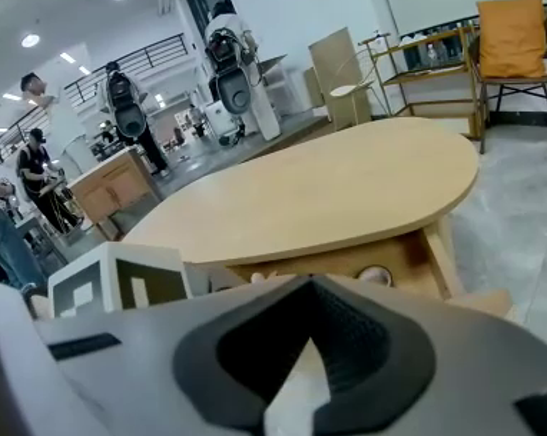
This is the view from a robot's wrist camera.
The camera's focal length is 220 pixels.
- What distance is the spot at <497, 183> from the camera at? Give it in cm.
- 66.7cm.
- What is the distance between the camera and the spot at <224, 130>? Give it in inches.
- 103.2in.
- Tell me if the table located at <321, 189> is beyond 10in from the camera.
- Yep.
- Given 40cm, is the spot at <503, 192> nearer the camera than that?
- Nope.
